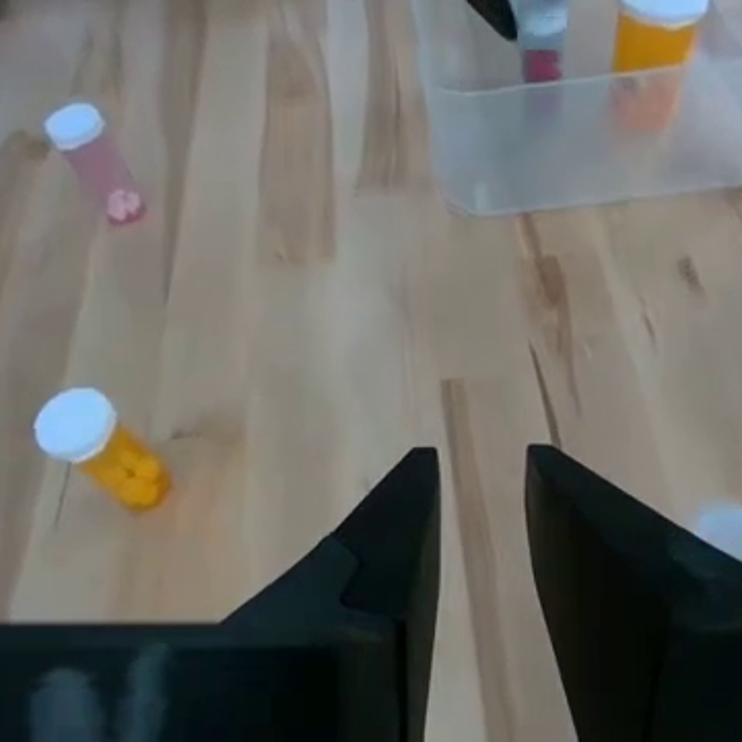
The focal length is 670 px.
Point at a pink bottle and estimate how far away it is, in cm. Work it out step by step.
Pixel: (75, 124)
Opposite edges: (66, 108), (123, 223)
Apparent span = √((123 - 66)² + (223 - 108)²) = 128 px
Real span ≈ 6.4 cm
Distance from the camera = focal length × real span / apparent span = 670 × 6.4 / 128 = 33.5 cm
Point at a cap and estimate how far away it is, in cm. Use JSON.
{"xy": [734, 528], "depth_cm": 19.4}
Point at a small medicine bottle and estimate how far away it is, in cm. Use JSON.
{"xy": [85, 435], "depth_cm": 22.8}
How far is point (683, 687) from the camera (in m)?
0.057
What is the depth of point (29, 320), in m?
0.338
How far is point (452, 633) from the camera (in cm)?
24.2
